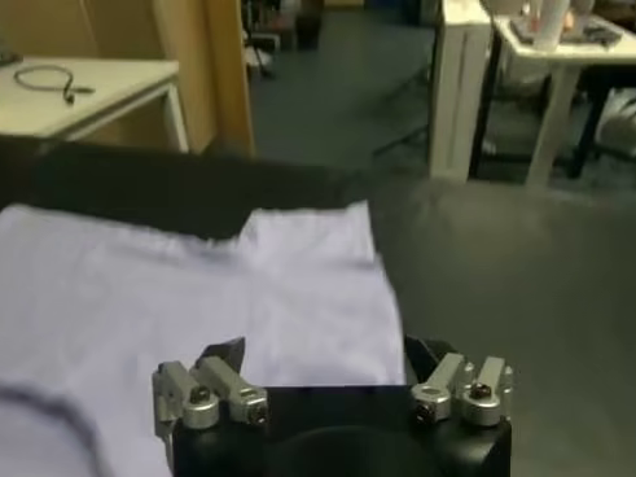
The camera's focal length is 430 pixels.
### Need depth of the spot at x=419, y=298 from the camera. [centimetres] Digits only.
42.1

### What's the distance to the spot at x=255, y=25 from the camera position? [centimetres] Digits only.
503.6

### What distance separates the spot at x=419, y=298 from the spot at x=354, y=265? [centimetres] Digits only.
7.8

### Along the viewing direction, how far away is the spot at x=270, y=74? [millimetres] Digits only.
4057

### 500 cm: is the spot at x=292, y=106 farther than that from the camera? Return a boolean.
False

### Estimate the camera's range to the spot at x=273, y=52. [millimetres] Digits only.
4779

